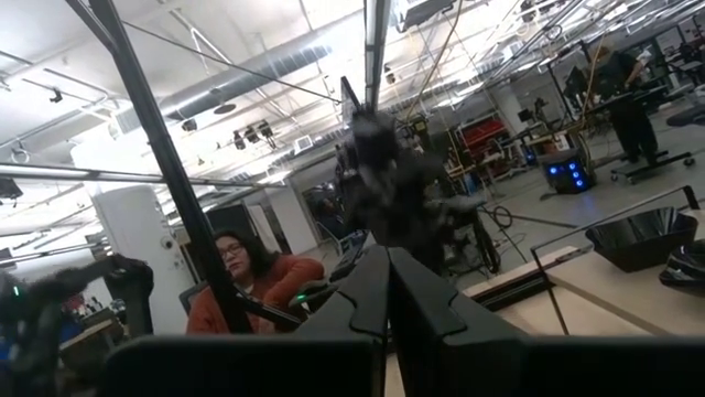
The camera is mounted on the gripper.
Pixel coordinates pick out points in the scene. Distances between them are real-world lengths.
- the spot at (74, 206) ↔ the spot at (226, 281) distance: 14.5 feet.
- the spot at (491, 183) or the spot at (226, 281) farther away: The spot at (491, 183).
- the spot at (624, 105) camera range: 12.0 feet.
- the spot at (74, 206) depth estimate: 13.3 feet.
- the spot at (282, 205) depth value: 14.5 feet.
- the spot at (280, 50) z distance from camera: 11.4 feet.
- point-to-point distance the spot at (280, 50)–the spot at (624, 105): 11.6 feet.
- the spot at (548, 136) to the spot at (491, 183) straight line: 2.9 feet.
